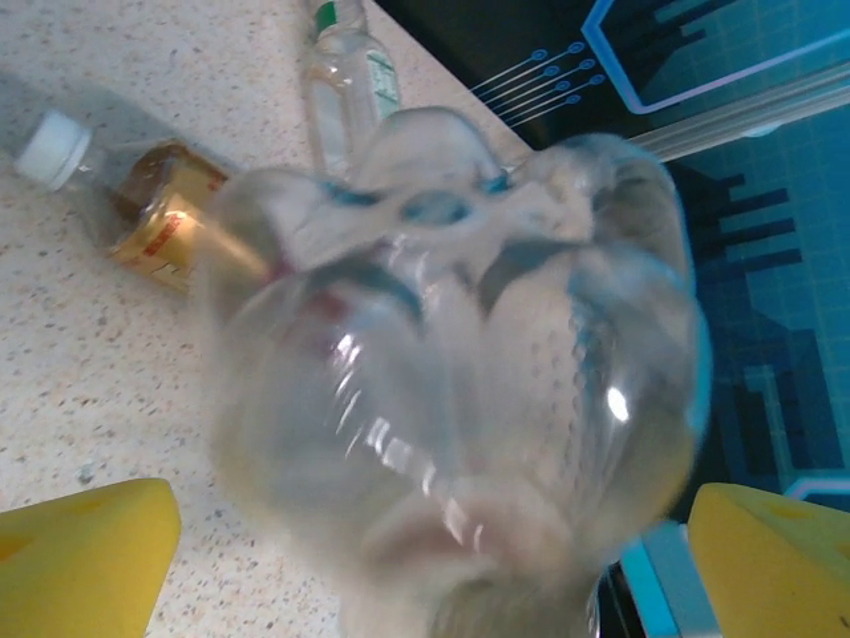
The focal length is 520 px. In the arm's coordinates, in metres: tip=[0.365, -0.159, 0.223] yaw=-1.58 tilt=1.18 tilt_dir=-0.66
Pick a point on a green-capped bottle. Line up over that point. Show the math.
Green-capped bottle: pixel (348, 73)
Where the gripper would land: (8, 503)
Error right in the image ≈ 0.122 m
Error up in the image ≈ 0.300 m
Image right, in the arm's axes = (cos(yaw), sin(yaw)) = (cos(-1.58), sin(-1.58)) = (-0.009, -1.000)
Image up, in the arm's axes = (-sin(yaw), cos(yaw)) = (1.000, -0.009)
Move = error right * image right + error up * image up = 0.122 * (-0.009, -1.000) + 0.300 * (1.000, -0.009) = (0.299, -0.125) m
Goal = tip + move = (0.365, -0.159) + (0.299, -0.125) = (0.664, -0.284) m
Length of the move = sqrt(0.299^2 + (-0.125)^2) = 0.324 m
Lined up to begin with (within 0.02 m)? 0.324 >= 0.02, so no
